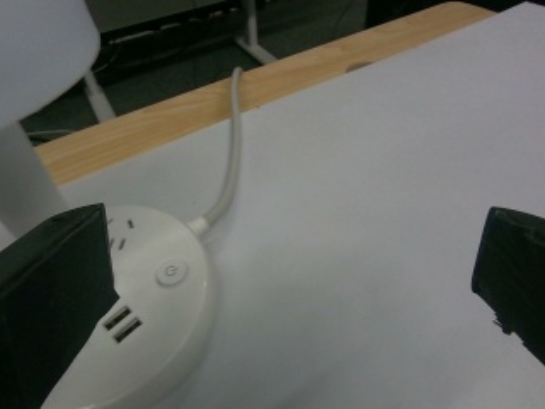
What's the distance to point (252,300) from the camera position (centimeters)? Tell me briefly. The camera sees point (252,300) at a depth of 20.4 cm.
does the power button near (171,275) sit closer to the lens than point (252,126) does yes
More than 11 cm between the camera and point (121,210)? yes
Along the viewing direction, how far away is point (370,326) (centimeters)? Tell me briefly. From the viewpoint of this photo, point (370,326) is 19.4 cm away.
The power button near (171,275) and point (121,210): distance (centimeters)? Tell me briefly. The direct distance between the power button near (171,275) and point (121,210) works out to 5.8 cm.
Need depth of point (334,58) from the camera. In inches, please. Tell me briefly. The camera sees point (334,58) at a depth of 16.7 in.
